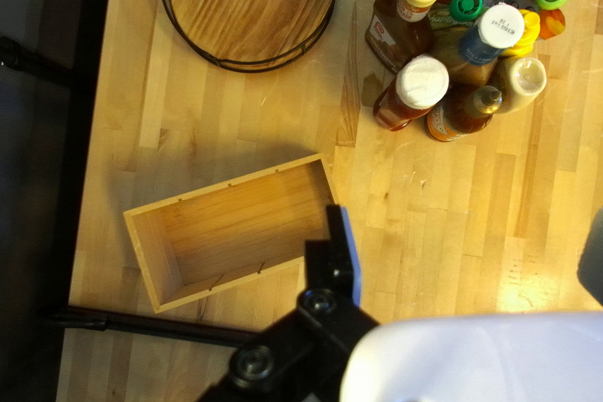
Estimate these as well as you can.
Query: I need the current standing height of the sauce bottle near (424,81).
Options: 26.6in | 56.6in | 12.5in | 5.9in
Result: 5.9in
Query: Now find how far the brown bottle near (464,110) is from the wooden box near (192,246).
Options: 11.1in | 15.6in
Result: 15.6in
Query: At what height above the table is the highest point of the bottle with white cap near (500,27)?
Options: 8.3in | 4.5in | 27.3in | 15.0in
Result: 8.3in
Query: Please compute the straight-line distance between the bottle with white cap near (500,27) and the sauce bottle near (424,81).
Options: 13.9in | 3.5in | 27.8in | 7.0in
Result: 3.5in
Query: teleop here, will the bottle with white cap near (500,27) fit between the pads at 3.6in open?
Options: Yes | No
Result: Yes
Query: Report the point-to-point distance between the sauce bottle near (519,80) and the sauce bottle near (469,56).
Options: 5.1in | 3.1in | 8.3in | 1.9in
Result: 3.1in
